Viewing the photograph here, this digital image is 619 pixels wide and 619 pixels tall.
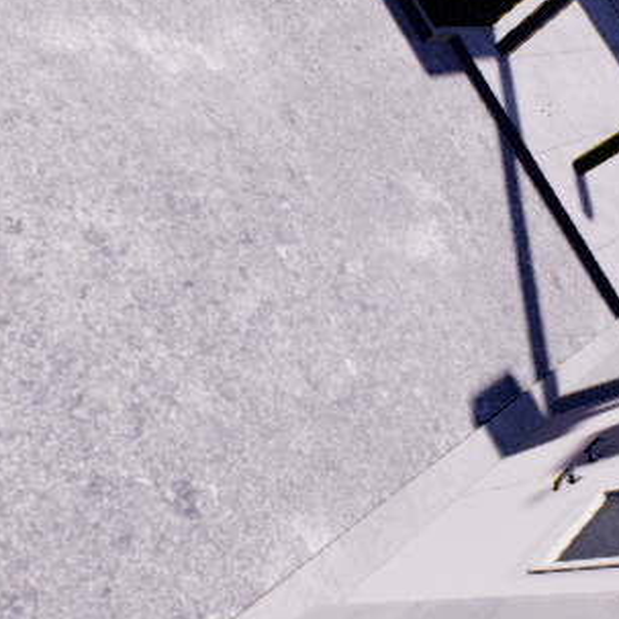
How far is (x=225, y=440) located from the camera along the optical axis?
405cm

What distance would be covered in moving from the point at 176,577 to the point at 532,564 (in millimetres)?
1819

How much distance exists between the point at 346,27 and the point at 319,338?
11.6 feet

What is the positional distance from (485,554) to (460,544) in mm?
337

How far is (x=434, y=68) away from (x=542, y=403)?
12.3ft

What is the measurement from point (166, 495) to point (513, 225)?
4680mm

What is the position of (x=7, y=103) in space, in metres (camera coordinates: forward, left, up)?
(4.03, 1.95, 1.33)

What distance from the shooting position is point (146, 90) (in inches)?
186

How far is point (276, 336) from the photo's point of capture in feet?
15.0

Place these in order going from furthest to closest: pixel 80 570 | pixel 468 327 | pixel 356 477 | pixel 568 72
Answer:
pixel 568 72 > pixel 468 327 > pixel 356 477 > pixel 80 570

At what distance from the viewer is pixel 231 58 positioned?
538 centimetres

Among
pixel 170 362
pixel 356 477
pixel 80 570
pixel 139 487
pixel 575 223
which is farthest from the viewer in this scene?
pixel 575 223

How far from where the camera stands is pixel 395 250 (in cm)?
563

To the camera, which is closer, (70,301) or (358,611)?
(358,611)

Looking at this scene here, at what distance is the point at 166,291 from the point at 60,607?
1887 mm

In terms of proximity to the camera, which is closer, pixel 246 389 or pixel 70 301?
pixel 70 301

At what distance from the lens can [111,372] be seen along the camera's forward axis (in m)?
3.78

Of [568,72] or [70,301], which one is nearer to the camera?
[70,301]

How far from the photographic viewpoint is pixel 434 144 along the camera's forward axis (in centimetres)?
659

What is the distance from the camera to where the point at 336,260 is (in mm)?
5176

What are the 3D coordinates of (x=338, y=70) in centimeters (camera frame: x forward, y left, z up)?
(616, -26, 229)

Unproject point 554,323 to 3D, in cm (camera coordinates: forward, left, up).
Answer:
(656, -237, -12)

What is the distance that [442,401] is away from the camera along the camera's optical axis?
17.2 ft
